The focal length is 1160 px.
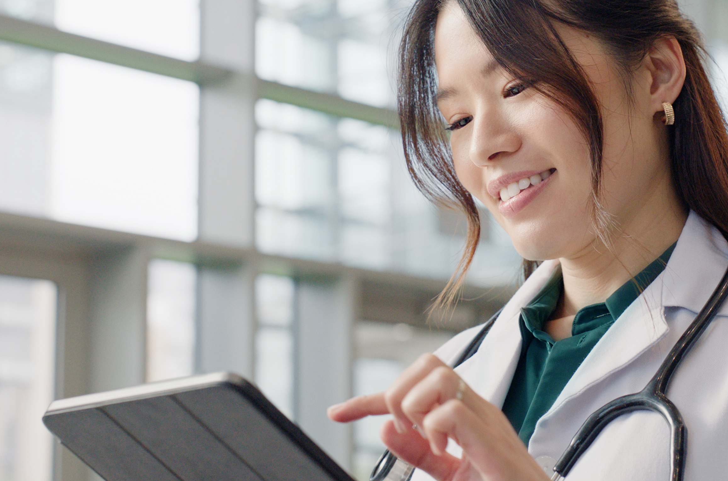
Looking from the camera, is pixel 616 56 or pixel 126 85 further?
pixel 126 85

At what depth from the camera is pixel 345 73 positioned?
4273 mm

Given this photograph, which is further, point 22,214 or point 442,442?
point 22,214

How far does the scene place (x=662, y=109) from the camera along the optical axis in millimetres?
1220

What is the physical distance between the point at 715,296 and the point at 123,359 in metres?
2.83

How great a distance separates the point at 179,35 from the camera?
4.00 metres

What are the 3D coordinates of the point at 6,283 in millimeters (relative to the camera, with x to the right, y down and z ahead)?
(-1084, 131, 3632)

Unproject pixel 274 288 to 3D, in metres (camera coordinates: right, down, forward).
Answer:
(-0.31, 0.17, 4.15)

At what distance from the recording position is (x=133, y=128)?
385 cm

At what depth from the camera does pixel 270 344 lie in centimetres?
412

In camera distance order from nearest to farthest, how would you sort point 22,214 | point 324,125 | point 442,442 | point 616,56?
point 442,442 → point 616,56 → point 22,214 → point 324,125

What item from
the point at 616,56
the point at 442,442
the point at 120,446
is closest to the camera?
the point at 442,442

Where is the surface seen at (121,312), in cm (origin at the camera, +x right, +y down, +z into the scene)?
(-76, 23, 374)

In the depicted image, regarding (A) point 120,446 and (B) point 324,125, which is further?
(B) point 324,125

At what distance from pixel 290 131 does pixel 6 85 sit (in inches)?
39.4

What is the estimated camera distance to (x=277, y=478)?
87 cm

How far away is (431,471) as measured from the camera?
0.90 m

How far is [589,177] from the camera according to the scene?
1.14 metres

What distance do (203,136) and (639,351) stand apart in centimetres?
299

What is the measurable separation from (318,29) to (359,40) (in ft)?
0.54

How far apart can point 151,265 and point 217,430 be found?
3061 millimetres

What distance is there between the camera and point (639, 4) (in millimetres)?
1176

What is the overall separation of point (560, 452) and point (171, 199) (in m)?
2.91
